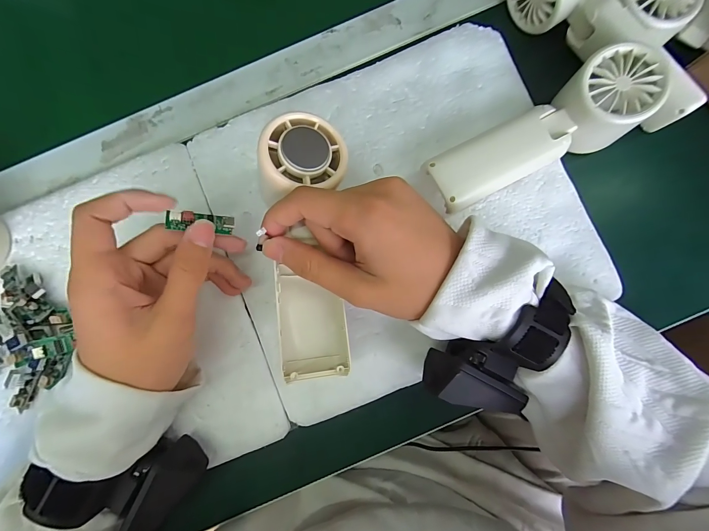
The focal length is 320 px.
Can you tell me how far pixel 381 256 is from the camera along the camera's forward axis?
17.2 centimetres

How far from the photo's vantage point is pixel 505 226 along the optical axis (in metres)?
0.251

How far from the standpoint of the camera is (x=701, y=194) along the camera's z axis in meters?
0.249

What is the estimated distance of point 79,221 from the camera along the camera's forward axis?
0.579ft

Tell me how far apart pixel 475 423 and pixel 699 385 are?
191 millimetres

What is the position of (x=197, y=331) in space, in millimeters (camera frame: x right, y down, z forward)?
(-121, 51, 250)

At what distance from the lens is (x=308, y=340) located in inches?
8.17

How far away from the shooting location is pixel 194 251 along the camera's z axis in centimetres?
19.4

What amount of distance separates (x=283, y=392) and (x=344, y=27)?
0.310 m

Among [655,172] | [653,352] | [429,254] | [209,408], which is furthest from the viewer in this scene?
[655,172]

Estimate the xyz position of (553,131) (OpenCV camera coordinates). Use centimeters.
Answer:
(14.2, -9.5, 23.1)

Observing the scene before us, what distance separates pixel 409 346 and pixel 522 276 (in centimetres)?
9.9

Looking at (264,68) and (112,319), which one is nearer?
(112,319)

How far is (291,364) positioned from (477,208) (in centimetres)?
18.0

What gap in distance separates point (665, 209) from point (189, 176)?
0.391 metres

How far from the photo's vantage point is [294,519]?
0.293m

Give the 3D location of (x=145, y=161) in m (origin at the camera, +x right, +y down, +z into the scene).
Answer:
(-0.172, -0.085, 0.266)

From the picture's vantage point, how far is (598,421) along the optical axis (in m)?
0.184

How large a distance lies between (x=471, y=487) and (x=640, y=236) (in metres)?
0.277

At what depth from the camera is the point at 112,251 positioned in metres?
0.185

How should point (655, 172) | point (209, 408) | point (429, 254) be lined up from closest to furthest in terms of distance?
point (429, 254), point (209, 408), point (655, 172)

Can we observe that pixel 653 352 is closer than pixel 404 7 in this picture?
Yes

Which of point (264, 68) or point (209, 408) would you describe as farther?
point (264, 68)
